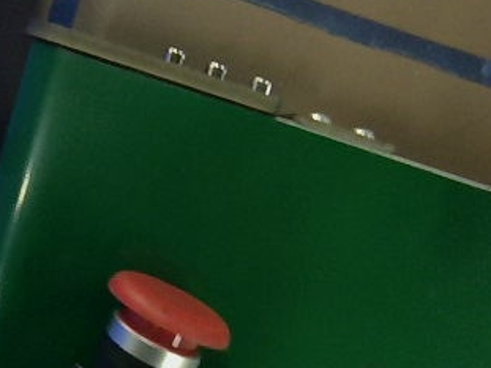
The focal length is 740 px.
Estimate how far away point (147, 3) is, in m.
0.288
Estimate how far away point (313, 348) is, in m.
0.249
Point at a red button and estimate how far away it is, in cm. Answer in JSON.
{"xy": [168, 315], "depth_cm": 23.0}
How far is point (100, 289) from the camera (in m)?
0.246
